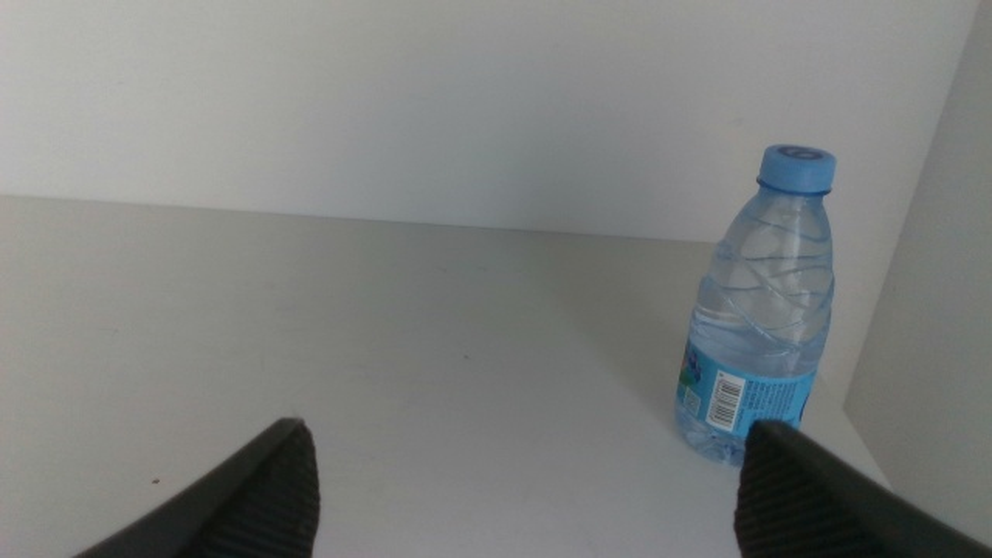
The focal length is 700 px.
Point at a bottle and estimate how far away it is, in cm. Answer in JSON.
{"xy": [760, 324], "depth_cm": 33.7}
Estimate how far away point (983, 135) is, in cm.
53.4
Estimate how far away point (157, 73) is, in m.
0.59
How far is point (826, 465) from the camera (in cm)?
9.7
